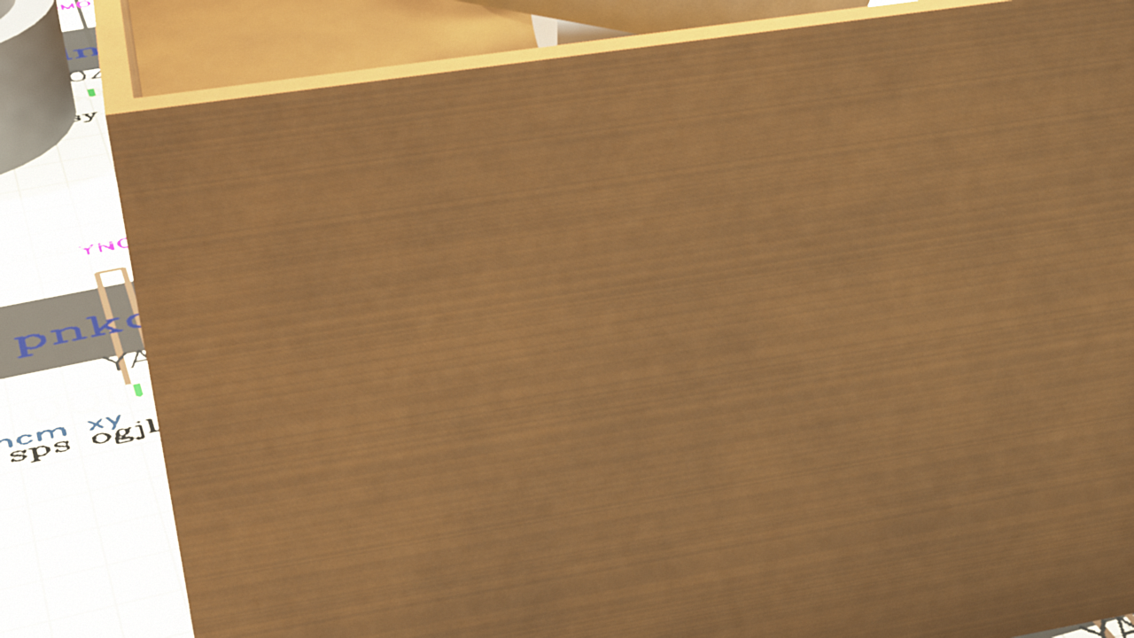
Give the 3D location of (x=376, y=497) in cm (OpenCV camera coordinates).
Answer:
(-3.9, 3.7, 39.1)

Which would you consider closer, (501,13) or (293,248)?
(293,248)

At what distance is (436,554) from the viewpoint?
403 millimetres

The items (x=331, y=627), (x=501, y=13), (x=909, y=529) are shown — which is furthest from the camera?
(x=501, y=13)

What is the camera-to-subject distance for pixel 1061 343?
0.41 m

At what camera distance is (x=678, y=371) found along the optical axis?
39.3cm

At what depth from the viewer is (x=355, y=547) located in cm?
39.6

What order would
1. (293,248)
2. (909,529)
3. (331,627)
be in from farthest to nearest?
(909,529), (331,627), (293,248)

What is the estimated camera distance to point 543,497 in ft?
1.32

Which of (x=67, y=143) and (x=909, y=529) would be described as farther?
(x=67, y=143)

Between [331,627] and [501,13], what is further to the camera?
[501,13]

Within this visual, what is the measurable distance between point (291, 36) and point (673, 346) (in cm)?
41.3

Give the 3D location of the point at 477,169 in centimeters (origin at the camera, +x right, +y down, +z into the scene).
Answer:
(-1.7, -2.8, 35.6)

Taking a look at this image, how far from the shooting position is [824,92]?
1.201 ft

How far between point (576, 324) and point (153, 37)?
435 mm

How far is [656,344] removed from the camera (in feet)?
1.27

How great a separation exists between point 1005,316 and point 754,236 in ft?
0.21

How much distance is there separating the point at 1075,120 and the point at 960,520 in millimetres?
102

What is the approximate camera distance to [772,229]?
38.0 centimetres

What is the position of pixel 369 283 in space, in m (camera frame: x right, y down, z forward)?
(-0.038, -0.007, 0.363)

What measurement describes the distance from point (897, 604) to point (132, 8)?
0.47m

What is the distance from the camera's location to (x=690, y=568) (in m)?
0.42

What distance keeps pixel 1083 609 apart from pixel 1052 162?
13.0cm
